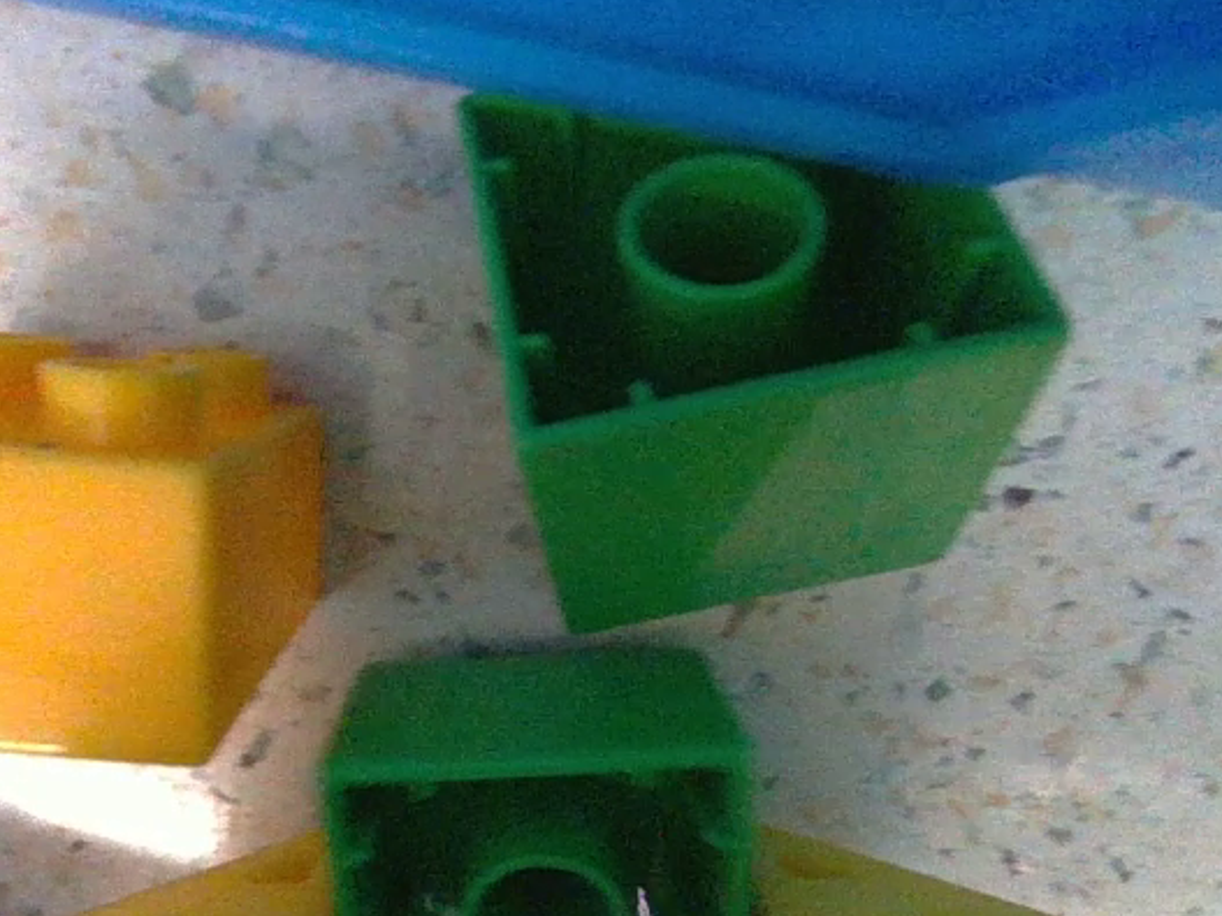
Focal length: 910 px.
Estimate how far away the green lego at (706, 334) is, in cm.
5.2
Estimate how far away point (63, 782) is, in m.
0.09
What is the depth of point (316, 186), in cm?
7.6
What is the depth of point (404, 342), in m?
0.08
